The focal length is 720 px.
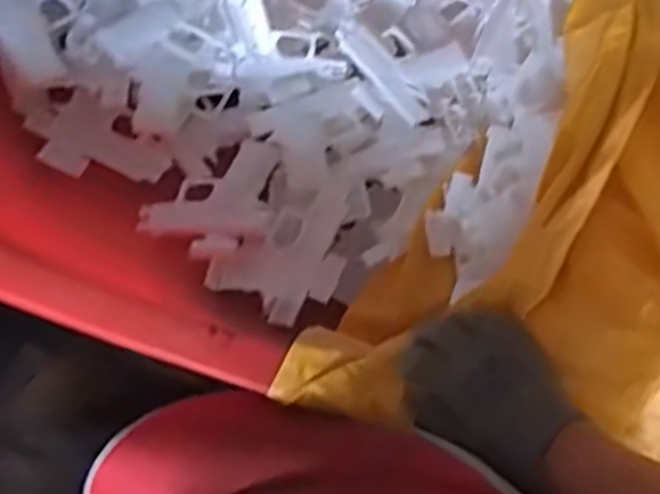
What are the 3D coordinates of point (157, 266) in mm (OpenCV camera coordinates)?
(-162, 13, 779)

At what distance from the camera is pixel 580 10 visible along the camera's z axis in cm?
54.4

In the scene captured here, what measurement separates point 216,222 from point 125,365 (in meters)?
0.420

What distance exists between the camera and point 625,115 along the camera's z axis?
507mm

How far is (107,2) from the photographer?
2.697 feet

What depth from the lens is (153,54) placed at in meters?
0.795

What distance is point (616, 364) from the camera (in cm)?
51.5

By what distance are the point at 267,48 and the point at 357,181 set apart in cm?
18.3

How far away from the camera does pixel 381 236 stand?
2.461 feet

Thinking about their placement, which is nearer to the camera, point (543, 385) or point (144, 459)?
point (543, 385)

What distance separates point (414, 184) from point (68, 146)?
0.359 m

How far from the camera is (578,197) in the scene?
1.723 feet

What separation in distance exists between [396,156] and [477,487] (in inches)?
15.32

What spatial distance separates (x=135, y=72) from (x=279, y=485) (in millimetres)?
473

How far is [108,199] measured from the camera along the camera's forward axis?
0.789 m

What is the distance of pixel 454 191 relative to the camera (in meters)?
0.695

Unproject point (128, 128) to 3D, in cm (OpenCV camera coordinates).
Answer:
(-20.8, -13.3, 82.0)

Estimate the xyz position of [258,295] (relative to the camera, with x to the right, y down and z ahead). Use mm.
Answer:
(-63, 42, 749)

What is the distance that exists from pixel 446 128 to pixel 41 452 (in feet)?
2.406
